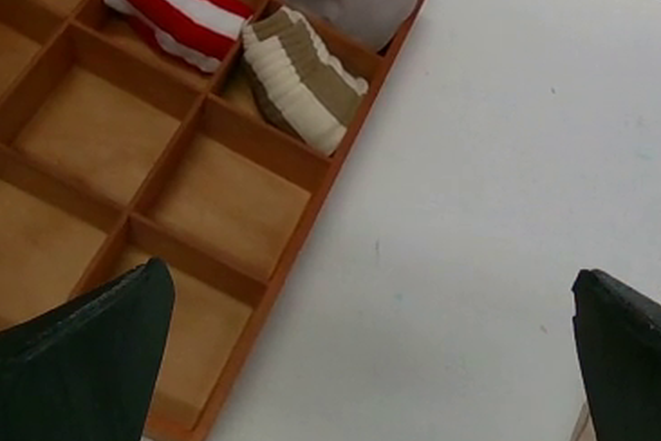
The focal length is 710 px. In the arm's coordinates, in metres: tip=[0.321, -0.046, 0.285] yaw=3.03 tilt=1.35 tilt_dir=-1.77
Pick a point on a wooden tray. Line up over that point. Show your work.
Wooden tray: at (17, 152)
Spot straight below the gripper: (212, 427)
Gap right in the image: about -0.117 m
Gap up in the image: about 0.131 m
Image right, in the arm's axes = (cos(yaw), sin(yaw)) = (cos(3.03), sin(3.03)) = (-0.994, 0.111)
Image up, in the arm's axes = (-sin(yaw), cos(yaw)) = (-0.111, -0.994)
Move = gap right * image right + gap up * image up = -0.117 * (-0.994, 0.111) + 0.131 * (-0.111, -0.994) = (0.102, -0.143) m
Goal = tip + move = (0.321, -0.046) + (0.102, -0.143) = (0.423, -0.189) m
Length of the move = sqrt(0.102^2 + (-0.143)^2) = 0.176 m
Lined up before the move (within 0.02 m)? 0.176 >= 0.02, so no
